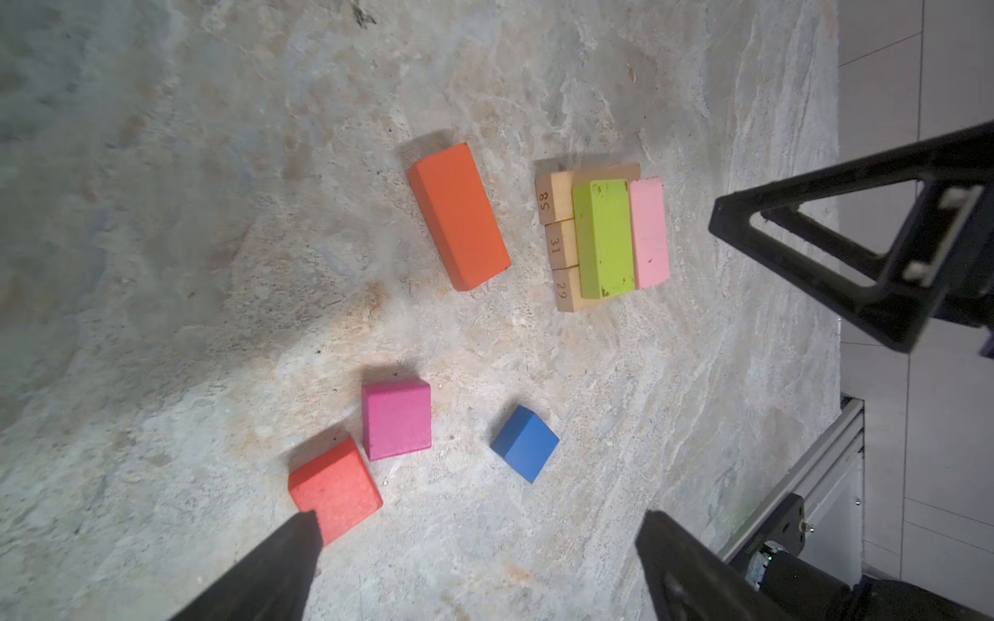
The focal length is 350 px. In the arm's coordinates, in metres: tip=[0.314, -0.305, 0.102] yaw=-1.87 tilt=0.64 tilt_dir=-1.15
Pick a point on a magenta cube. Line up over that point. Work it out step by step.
Magenta cube: pixel (395, 404)
Going straight down, the gripper lands at: (395, 440)
Error right in the picture: about 0.000 m
Error up in the picture: about 0.016 m
Picture right, in the arm's axes = (cos(yaw), sin(yaw)) = (cos(-1.87), sin(-1.87)) = (-0.295, -0.956)
Picture up, in the arm's axes = (-sin(yaw), cos(yaw)) = (0.956, -0.295)
Move = error right * picture right + error up * picture up = 0.000 * (-0.295, -0.956) + 0.016 * (0.956, -0.295) = (0.015, -0.005) m
Target = tip + move = (0.314, -0.305) + (0.015, -0.005) = (0.329, -0.310) m
Length of the move = sqrt(0.015^2 + (-0.005)^2) = 0.016 m
Already lined up (within 0.02 m)? 0.016 < 0.02, so yes
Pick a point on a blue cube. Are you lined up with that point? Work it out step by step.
Blue cube: pixel (526, 441)
Going straight down, the gripper lands at: (395, 440)
Error right in the picture: about 0.075 m
Error up in the picture: about -0.013 m
Picture right, in the arm's axes = (cos(yaw), sin(yaw)) = (cos(-1.87), sin(-1.87)) = (-0.295, -0.956)
Picture up, in the arm's axes = (-sin(yaw), cos(yaw)) = (0.956, -0.295)
Move = error right * picture right + error up * picture up = 0.075 * (-0.295, -0.956) + (-0.013) * (0.956, -0.295) = (-0.035, -0.068) m
Target = tip + move = (0.314, -0.305) + (-0.035, -0.068) = (0.279, -0.373) m
Length of the move = sqrt((-0.035)^2 + (-0.068)^2) = 0.076 m
Lined up (within 0.02 m)? 0.076 >= 0.02, so no
